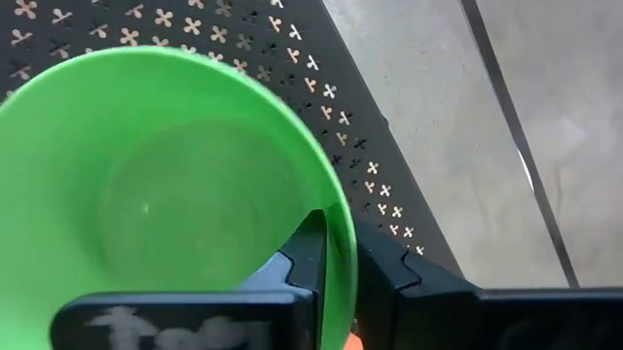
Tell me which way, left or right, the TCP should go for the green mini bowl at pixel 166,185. left
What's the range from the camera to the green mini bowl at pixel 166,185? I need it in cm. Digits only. 13.3
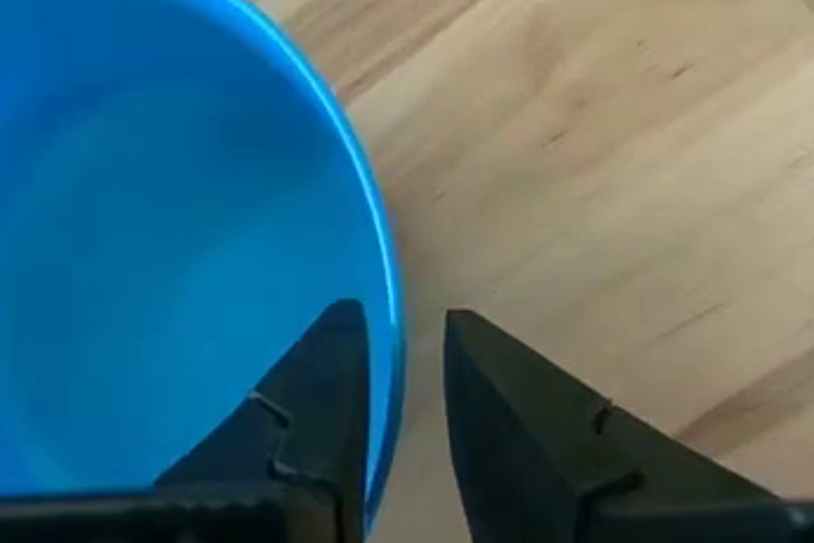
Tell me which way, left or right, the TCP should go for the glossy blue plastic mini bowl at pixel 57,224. left
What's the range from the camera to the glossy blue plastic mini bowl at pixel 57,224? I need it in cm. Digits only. 15.9
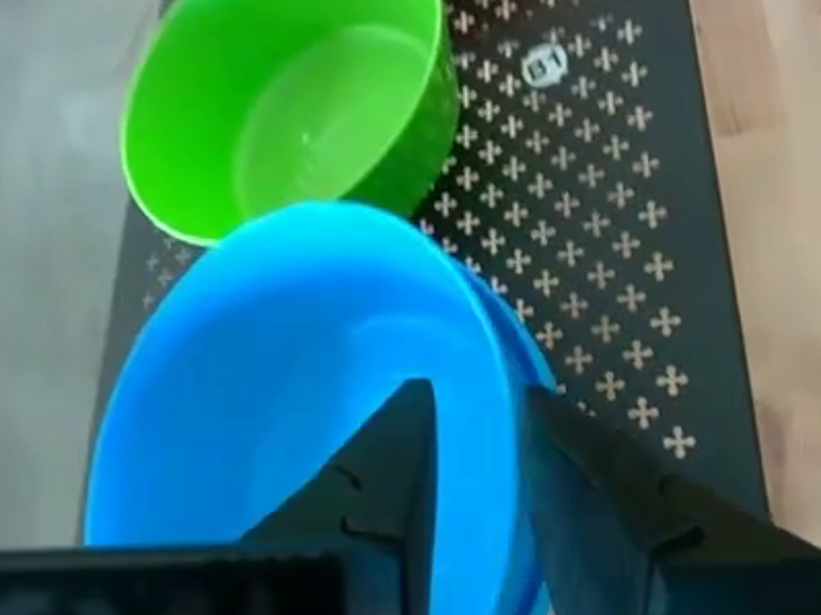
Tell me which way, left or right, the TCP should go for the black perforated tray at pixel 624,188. right
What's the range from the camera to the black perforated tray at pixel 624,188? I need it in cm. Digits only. 19.6
